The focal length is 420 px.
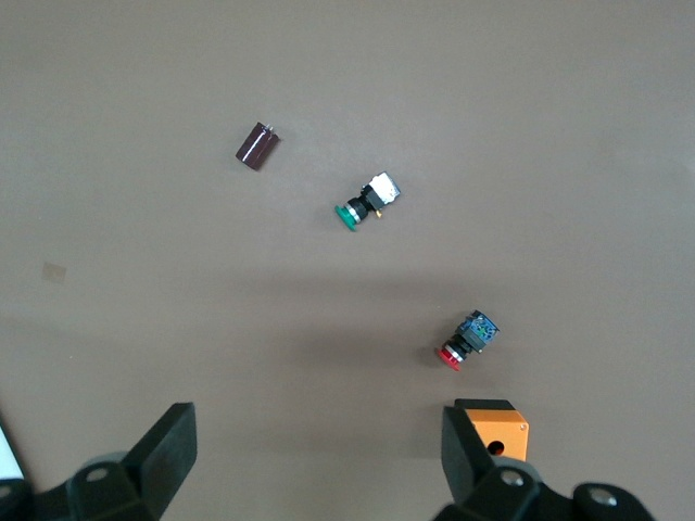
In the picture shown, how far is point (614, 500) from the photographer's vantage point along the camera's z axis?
0.09 metres

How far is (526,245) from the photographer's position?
1.786ft

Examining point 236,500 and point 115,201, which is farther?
point 236,500

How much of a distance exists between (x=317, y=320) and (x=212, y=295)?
5.63 inches

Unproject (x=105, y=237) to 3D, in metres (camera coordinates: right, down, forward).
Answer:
(-0.319, -0.033, 0.544)

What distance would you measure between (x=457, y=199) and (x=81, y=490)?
498mm

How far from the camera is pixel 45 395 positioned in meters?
0.57

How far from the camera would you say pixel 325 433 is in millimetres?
581

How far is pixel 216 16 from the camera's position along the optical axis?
0.51m

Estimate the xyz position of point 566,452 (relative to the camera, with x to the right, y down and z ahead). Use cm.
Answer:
(30.3, 26.6, 58.4)

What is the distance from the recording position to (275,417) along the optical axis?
57.8 centimetres

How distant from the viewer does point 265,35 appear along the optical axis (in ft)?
1.67

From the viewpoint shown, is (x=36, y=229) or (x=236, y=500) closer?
(x=36, y=229)

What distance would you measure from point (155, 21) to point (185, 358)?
430mm

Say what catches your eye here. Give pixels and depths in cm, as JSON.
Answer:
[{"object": "box", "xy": [493, 426], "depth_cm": 51.4}]

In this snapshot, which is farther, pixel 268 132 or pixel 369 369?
pixel 369 369

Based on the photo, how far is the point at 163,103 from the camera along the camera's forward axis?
52.1 centimetres

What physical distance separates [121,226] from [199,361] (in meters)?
0.21
